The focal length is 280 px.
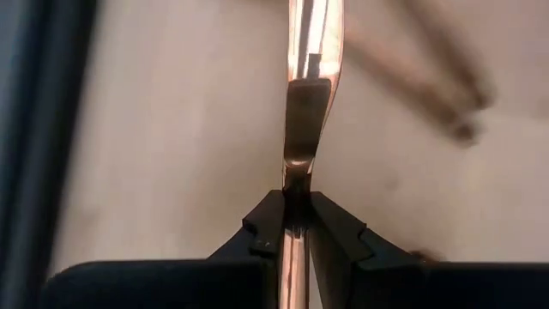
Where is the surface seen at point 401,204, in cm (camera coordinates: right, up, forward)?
(6.5, -2.5, 14.5)

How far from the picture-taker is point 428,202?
14.5 centimetres

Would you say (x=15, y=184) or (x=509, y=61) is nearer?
(x=15, y=184)

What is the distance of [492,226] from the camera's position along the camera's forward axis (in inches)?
5.73

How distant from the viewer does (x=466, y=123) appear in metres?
0.146

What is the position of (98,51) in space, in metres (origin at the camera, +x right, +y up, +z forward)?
(-0.093, 0.055, 0.143)

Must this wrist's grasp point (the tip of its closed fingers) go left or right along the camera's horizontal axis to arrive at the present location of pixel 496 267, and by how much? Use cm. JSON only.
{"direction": "right", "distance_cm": 1.9}

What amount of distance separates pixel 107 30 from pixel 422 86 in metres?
0.167

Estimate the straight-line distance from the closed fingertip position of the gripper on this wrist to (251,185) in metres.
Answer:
0.041

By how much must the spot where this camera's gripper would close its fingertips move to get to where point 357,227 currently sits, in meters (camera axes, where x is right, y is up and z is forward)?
(0.011, 0.000, -0.036)

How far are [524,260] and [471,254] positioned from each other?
29mm

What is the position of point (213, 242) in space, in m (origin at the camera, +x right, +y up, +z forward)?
(-0.033, -0.044, 0.143)

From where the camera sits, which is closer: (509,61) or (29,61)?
(29,61)

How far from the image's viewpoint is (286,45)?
145 mm

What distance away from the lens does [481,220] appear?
0.477ft

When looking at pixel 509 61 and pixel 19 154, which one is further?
pixel 509 61

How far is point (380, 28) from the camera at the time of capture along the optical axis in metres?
0.146

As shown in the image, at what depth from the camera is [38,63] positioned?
0.126 metres

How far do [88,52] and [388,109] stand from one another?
6.25 inches

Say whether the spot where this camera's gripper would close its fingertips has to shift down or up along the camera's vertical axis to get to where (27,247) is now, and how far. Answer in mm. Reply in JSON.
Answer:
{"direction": "down", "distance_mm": 24}

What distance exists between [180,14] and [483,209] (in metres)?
0.190

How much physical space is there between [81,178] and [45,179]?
1.5 centimetres

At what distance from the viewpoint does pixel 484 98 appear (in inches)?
5.76

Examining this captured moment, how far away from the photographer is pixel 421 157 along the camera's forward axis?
14.5 centimetres

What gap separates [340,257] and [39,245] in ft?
0.492
